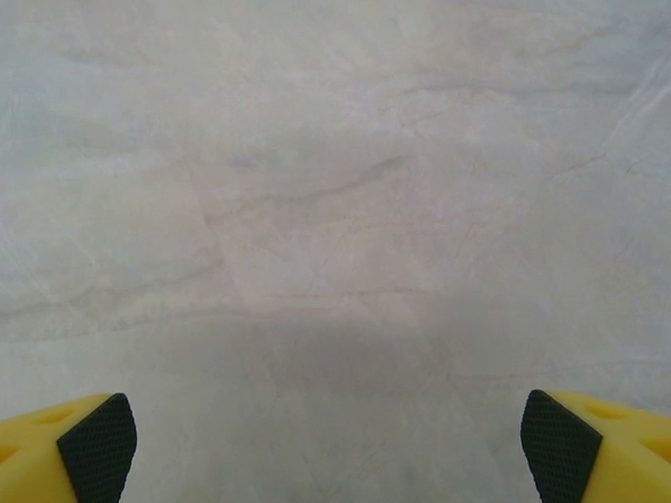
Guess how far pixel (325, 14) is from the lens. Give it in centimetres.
26.0
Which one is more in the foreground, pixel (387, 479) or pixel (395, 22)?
pixel (387, 479)
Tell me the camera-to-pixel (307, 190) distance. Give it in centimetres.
19.6
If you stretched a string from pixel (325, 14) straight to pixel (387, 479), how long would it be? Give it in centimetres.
24.5
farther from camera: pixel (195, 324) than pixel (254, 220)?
No
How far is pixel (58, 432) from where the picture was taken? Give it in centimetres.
7.1
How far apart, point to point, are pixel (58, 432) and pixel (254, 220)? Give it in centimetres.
12.4
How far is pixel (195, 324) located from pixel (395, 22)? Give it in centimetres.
20.8
